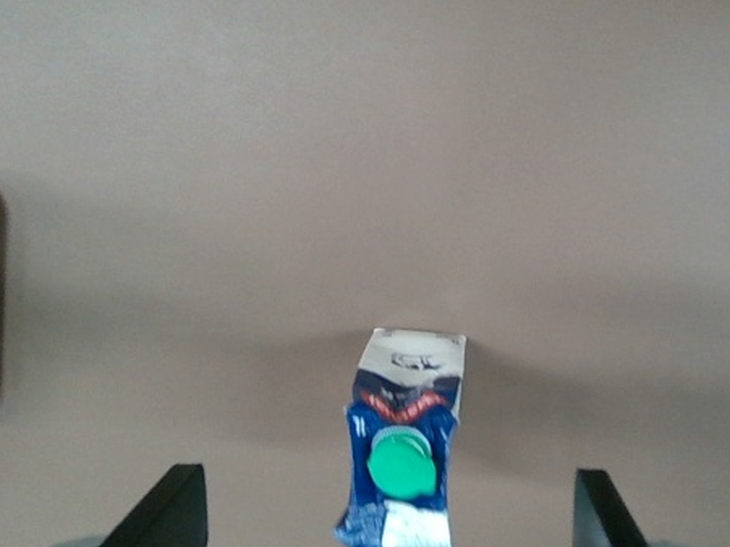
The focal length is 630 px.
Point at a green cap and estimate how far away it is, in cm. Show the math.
Location: (403, 471)
Endpoints: (402, 428), (402, 499)
Span in pixels = 499 − 428 = 71 px
Actual span ≈ 4.0 cm
Distance = focal length × actual span ÷ span in pixels = 630 × 4.0 ÷ 71 = 35.5 cm
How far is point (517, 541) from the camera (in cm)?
54.1
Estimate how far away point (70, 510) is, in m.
0.556
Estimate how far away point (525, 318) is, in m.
0.506
